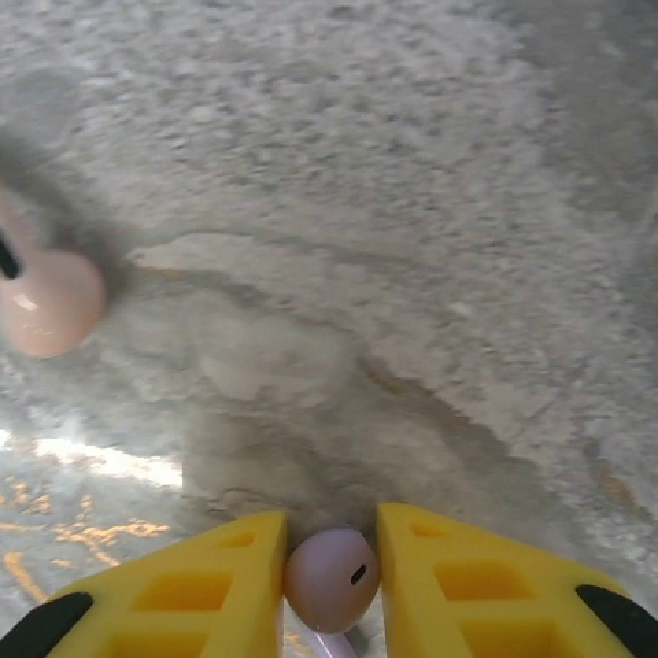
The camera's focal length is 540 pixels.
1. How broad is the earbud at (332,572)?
0.016 meters.
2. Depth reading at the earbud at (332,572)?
0.086 meters.
